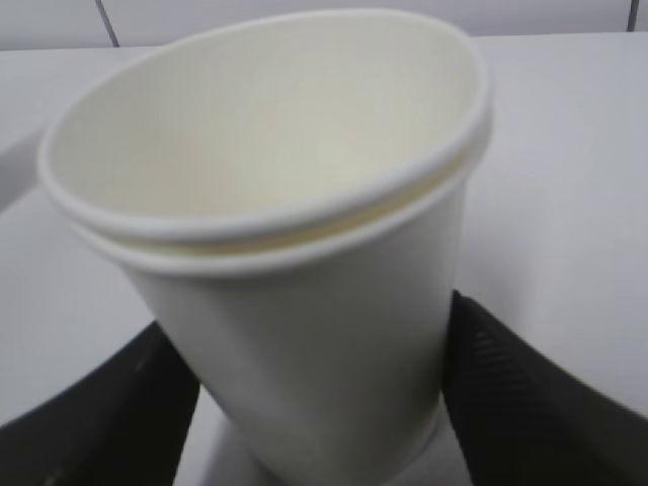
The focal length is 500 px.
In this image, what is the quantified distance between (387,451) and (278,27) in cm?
9.6

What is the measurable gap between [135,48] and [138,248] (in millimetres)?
427

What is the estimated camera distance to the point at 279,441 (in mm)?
103

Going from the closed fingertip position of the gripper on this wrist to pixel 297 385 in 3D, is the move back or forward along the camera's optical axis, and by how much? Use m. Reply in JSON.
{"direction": "back", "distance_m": 0.036}

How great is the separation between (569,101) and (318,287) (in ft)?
0.709

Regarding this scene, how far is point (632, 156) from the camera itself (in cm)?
19.7

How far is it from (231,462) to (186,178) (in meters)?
0.076

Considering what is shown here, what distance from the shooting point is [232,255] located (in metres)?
0.063

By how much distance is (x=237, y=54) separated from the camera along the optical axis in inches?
4.30

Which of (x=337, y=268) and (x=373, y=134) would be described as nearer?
(x=337, y=268)

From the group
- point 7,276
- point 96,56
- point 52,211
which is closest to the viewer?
point 7,276

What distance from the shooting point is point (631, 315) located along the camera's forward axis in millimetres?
142

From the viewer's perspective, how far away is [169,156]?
4.21 inches

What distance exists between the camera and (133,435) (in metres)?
0.079

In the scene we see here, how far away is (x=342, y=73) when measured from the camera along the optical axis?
10.8 centimetres

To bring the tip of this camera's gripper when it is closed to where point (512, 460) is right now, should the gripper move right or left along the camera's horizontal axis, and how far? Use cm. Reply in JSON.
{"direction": "right", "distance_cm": 3.2}

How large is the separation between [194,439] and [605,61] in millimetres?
263

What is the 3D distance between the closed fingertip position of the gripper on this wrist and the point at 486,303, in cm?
6.1

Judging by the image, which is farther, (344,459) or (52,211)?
(52,211)

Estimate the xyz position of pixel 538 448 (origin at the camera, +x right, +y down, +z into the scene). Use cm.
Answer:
(3.1, 3.3, 7.3)

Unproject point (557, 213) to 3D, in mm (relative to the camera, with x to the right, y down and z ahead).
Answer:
(83, -4, 180)

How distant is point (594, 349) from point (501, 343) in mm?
59

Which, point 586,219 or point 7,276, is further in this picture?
point 7,276

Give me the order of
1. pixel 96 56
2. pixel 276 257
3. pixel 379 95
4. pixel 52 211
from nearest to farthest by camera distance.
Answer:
pixel 276 257, pixel 379 95, pixel 52 211, pixel 96 56

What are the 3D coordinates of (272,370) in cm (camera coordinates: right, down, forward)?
(-0.9, 2.4, 8.1)

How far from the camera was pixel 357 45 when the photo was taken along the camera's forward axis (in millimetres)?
104

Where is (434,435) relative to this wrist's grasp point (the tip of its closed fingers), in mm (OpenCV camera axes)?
(29, 28, 6)
